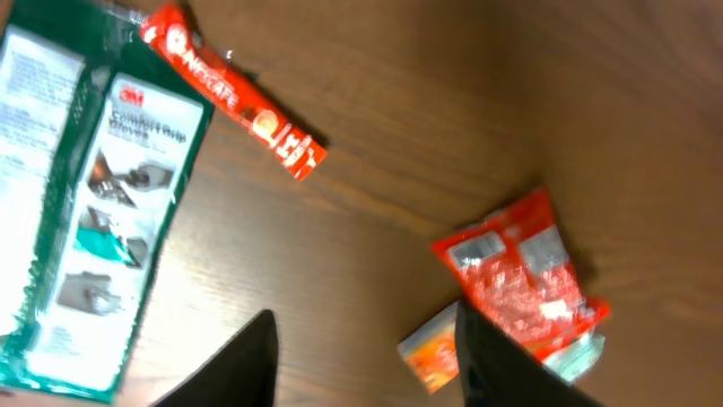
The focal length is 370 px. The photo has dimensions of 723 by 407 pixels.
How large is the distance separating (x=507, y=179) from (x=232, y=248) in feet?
0.827

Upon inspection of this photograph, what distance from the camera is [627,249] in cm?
37.9

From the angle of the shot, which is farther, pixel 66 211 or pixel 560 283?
pixel 560 283

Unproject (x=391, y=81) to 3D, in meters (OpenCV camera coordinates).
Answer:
(0.027, -0.098, 0.300)

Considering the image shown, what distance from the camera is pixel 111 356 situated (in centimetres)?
29.4

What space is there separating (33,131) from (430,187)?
0.300 meters

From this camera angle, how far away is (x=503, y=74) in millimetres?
316

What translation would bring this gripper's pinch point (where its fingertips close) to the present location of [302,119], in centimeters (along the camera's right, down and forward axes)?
(-4.5, -10.1, 19.9)

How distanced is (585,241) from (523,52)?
197 mm

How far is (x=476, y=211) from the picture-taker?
338 millimetres

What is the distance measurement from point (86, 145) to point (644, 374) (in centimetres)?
59.8

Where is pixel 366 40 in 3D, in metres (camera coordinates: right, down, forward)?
(0.007, -0.128, 0.290)

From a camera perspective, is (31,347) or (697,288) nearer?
(31,347)

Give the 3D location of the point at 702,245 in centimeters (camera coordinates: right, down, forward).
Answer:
(37.6, 4.8, 39.7)

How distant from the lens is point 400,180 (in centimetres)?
31.9

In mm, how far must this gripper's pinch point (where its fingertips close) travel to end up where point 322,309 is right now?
247

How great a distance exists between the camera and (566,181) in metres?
0.349

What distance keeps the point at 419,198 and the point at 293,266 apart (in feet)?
0.412

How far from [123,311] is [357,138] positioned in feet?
0.762

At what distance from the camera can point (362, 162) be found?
31.0 centimetres

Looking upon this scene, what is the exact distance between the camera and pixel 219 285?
310mm

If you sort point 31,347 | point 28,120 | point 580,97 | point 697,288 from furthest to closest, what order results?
point 697,288, point 580,97, point 31,347, point 28,120

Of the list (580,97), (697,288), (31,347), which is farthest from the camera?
(697,288)

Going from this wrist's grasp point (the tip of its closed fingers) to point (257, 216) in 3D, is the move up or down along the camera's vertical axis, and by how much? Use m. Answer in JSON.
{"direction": "up", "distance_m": 0.023}

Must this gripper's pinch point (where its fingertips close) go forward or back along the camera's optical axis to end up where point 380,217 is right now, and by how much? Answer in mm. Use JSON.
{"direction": "forward", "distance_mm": 228}

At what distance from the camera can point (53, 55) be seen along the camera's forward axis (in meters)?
0.248

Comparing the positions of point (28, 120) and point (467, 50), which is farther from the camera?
point (467, 50)
